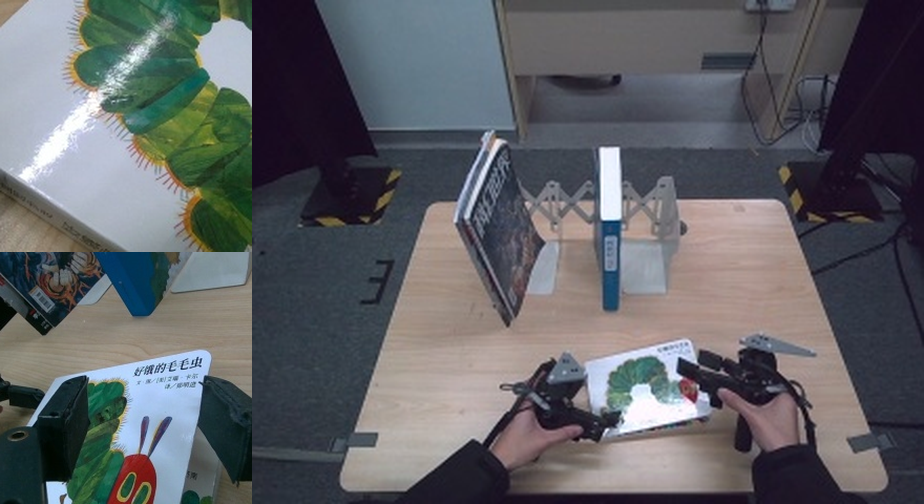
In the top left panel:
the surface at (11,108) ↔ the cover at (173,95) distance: 2.0 in.
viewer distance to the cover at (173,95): 4.2 in.
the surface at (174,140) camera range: 3.8 in.
